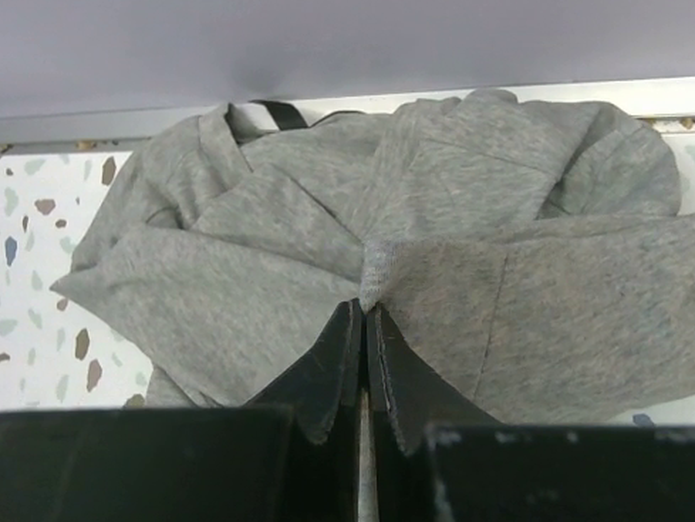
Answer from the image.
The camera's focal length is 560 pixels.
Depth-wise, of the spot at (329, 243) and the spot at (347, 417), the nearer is the spot at (347, 417).
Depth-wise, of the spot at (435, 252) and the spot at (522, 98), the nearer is the spot at (435, 252).
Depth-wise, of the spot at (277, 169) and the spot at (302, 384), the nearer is the spot at (302, 384).
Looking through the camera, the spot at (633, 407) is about 218 millimeters away.
